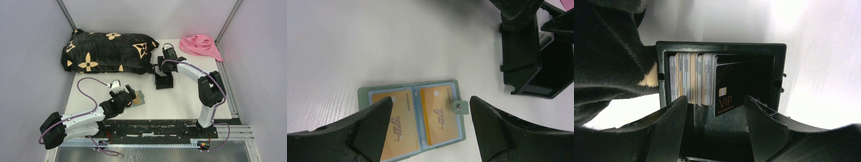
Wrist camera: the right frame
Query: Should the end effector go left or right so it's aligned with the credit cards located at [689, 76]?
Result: Left.
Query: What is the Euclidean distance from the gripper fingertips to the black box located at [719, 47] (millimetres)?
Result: 51 mm.
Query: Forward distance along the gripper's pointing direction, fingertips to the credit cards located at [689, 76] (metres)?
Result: 0.016 m.
